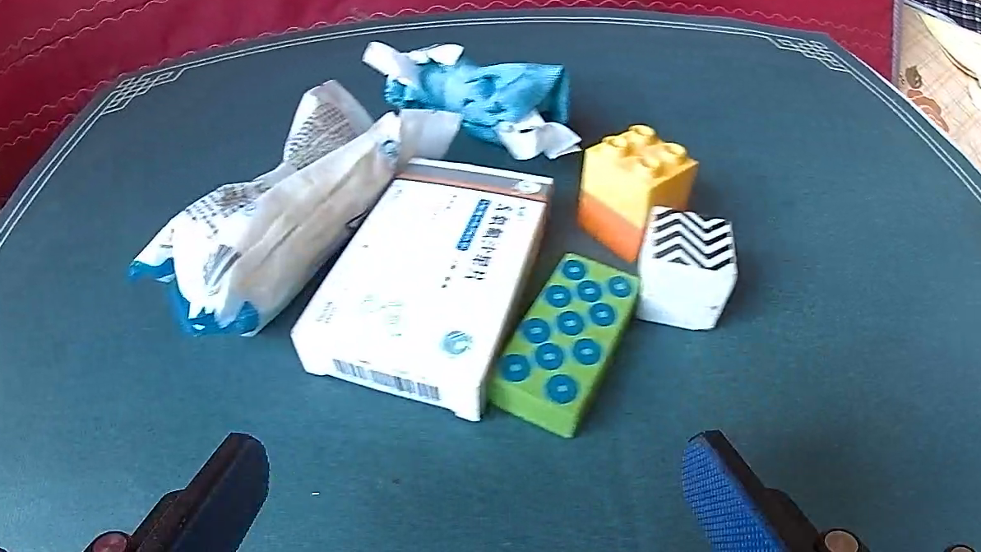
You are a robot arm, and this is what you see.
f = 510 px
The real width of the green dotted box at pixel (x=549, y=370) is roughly three centimetres.
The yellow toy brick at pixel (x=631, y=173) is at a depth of seventeen centimetres.
